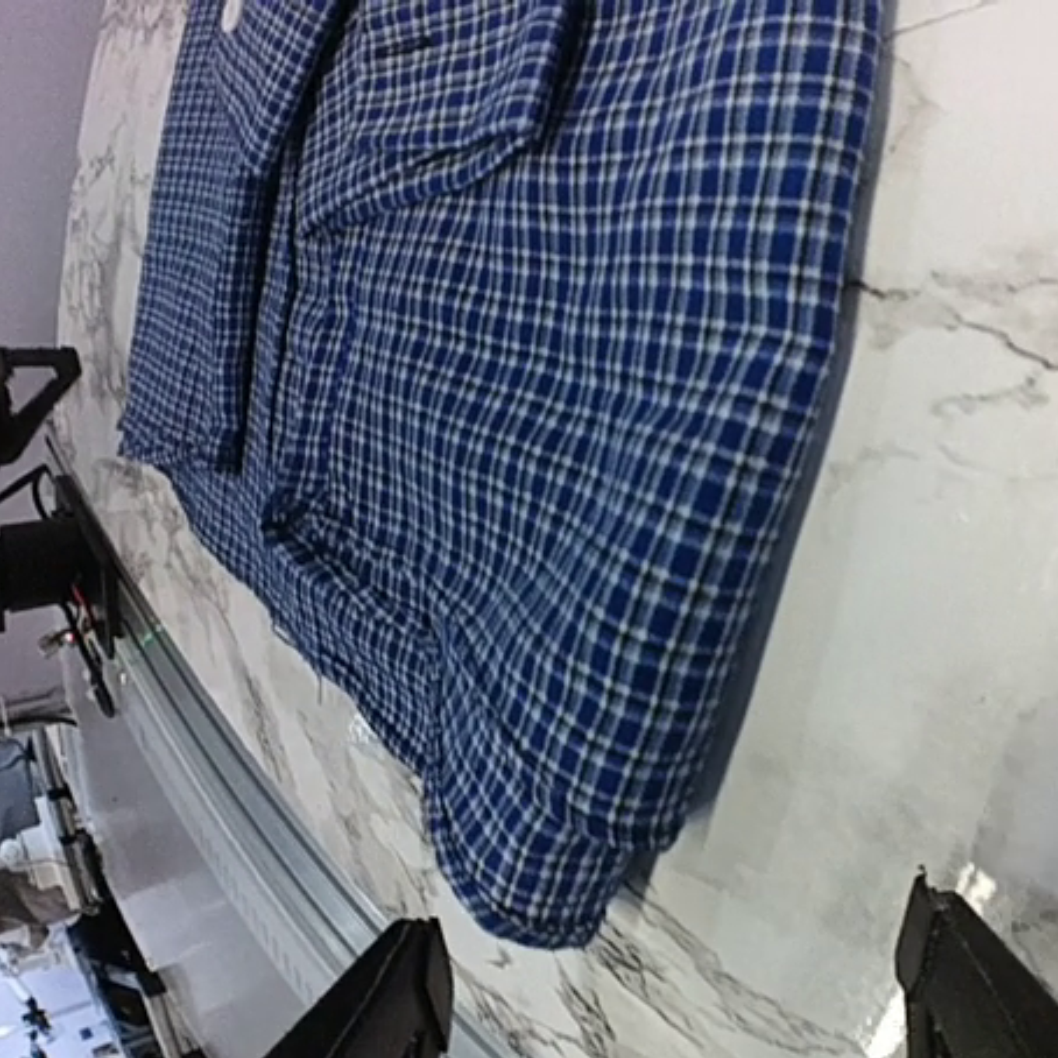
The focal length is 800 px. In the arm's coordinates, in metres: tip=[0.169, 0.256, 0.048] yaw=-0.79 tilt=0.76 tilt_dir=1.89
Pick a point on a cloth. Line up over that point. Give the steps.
Cloth: at (492, 290)
Spot straight below the gripper: (807, 846)
Offset right in the picture ≈ -0.066 m
Offset up in the picture ≈ 0.094 m
Picture right, in the arm's axes = (cos(yaw), sin(yaw)) = (cos(-0.79), sin(-0.79)) = (0.704, -0.710)
Picture up, in the arm's axes = (-sin(yaw), cos(yaw)) = (0.710, 0.704)
Move = offset right × picture right + offset up × picture up = -0.066 × (0.704, -0.710) + 0.094 × (0.710, 0.704) = (0.020, 0.113) m
Goal = tip + move = (0.169, 0.256) + (0.020, 0.113) = (0.189, 0.369) m
Length of the move = √(0.020² + 0.113²) = 0.115 m
Lined up before moving (within 0.02 m)? 0.115 ≥ 0.02, so no
